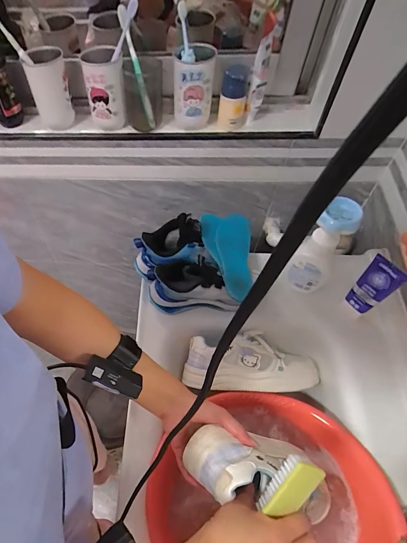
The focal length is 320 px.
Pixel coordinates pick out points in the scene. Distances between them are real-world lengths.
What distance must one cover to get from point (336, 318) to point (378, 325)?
0.233 ft

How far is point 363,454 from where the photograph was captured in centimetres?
51.1

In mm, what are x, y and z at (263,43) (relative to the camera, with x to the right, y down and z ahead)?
(95, -392, 691)

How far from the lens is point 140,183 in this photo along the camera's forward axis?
0.804 meters

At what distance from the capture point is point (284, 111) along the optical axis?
79.3cm

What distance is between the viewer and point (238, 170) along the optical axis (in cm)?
79.9

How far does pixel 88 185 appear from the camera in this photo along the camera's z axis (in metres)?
0.799

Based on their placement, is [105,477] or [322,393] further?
[105,477]

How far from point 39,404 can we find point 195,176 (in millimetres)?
647

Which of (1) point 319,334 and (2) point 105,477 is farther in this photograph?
(2) point 105,477

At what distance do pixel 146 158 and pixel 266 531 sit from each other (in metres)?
0.708

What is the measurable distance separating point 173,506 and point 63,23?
979 mm

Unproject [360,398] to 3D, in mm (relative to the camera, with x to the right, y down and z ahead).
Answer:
(291, 246, 626)

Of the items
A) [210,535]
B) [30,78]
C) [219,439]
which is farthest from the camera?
[30,78]

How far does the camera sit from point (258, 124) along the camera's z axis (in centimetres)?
76.1

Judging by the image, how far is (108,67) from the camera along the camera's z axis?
641 mm

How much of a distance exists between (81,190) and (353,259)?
0.651 m

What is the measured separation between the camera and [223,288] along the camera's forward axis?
0.609m

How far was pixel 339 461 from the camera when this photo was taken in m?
0.525

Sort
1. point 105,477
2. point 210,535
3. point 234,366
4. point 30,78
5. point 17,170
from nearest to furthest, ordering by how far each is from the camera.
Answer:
point 210,535, point 234,366, point 30,78, point 17,170, point 105,477

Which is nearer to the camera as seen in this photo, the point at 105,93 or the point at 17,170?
the point at 105,93

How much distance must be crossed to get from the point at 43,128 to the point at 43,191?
144 mm

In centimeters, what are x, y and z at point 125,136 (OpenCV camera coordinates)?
(-17.1, -27.0, 71.7)
